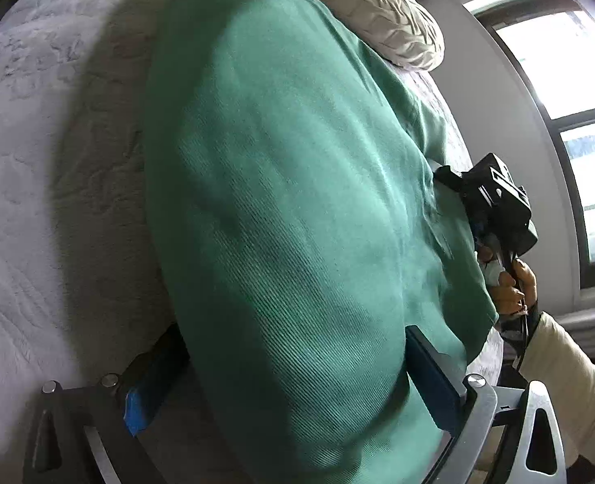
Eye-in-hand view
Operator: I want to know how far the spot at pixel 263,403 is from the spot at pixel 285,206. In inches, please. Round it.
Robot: 2
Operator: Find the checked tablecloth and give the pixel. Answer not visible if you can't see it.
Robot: not visible
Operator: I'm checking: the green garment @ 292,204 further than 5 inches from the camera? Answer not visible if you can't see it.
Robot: no
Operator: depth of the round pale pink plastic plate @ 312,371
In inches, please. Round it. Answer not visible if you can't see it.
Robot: not visible
